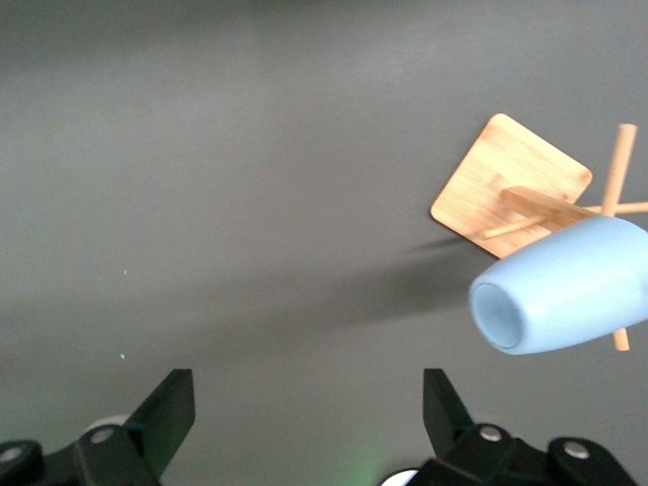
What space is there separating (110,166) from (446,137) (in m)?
0.475

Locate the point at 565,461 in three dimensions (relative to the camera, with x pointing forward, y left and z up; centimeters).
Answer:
(9.2, -5.7, -5.1)

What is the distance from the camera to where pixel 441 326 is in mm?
593

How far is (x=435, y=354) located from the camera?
23.88 inches

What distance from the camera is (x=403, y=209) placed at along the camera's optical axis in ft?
1.805

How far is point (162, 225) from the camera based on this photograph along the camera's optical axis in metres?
0.581

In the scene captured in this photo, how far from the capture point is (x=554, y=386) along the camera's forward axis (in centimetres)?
60.7

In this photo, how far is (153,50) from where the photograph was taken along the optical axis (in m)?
0.518

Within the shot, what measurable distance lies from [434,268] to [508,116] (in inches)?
8.90

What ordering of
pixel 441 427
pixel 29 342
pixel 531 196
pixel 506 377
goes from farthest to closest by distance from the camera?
pixel 29 342, pixel 506 377, pixel 531 196, pixel 441 427

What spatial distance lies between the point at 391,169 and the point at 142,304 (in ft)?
1.433

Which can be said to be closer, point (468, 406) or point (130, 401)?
point (468, 406)

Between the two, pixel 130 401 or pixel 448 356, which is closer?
pixel 448 356

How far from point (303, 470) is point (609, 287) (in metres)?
0.619

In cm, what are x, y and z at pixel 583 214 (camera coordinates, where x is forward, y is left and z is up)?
(35.5, -23.5, 2.8)

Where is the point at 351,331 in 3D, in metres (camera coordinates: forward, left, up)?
(0.605, -0.039, -0.134)

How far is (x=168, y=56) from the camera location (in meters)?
0.519

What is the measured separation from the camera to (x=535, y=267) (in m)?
0.245

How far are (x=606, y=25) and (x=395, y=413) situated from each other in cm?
61.3

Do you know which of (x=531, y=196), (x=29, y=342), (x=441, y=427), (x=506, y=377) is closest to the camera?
(x=441, y=427)

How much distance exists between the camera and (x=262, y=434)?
2.191 ft

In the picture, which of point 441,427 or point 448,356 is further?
point 448,356

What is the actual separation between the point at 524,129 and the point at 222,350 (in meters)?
0.547
